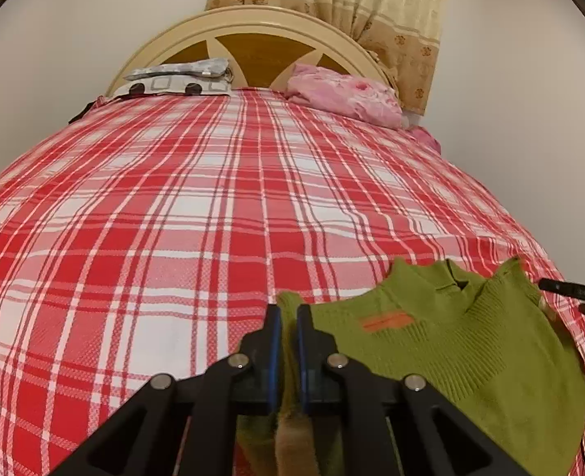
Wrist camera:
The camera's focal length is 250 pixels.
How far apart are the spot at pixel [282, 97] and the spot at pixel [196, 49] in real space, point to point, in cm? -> 62.6 cm
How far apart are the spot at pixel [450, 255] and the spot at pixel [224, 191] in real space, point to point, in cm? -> 31.5 cm
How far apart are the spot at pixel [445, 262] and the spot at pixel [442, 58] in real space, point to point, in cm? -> 188.4 cm
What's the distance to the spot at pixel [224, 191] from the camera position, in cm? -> 30.9 cm
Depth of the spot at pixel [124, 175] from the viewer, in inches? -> 12.1 in
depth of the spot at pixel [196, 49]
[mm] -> 1053 mm
